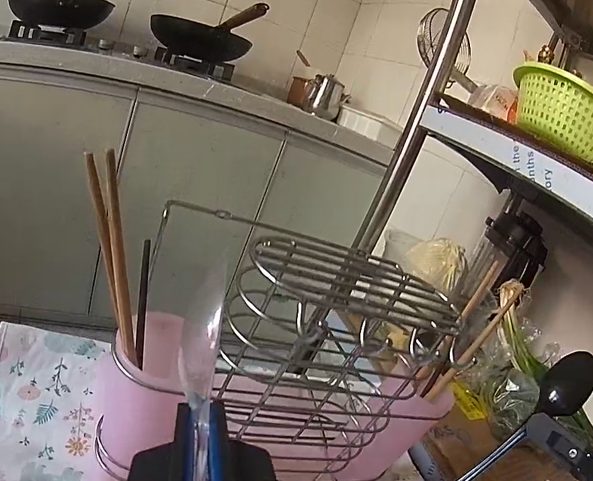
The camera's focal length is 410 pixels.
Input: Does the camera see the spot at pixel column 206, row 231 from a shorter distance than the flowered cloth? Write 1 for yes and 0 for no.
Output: 0
